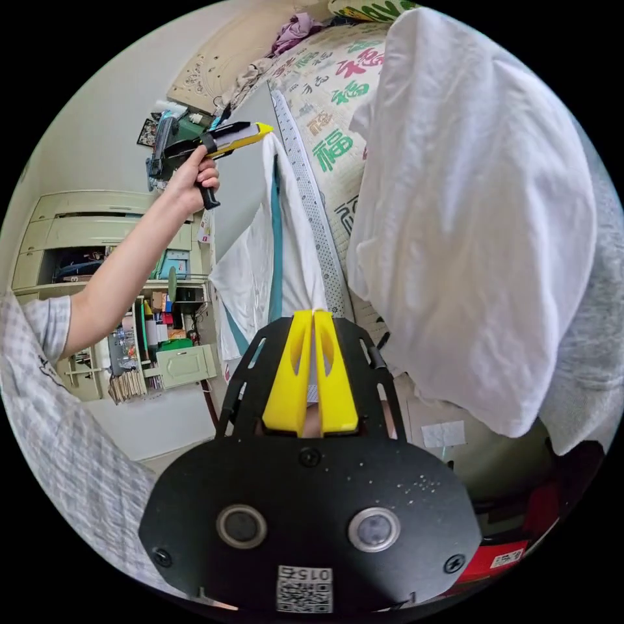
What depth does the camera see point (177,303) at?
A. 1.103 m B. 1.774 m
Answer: B
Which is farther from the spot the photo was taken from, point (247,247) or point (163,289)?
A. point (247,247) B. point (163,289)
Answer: B
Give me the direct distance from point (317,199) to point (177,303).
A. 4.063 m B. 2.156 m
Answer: B
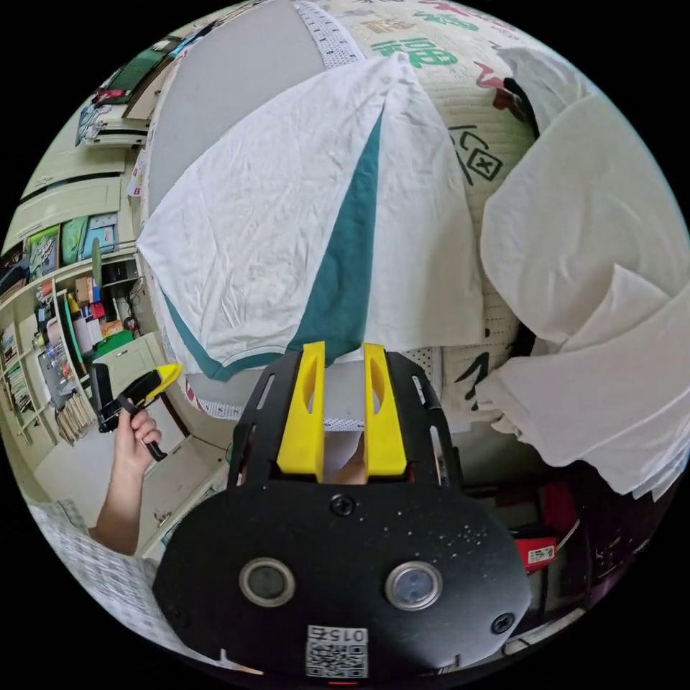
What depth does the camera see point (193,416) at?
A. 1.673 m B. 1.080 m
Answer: A
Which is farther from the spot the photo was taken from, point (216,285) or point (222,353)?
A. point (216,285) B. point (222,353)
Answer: B
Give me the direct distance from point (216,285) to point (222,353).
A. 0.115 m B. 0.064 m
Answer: A
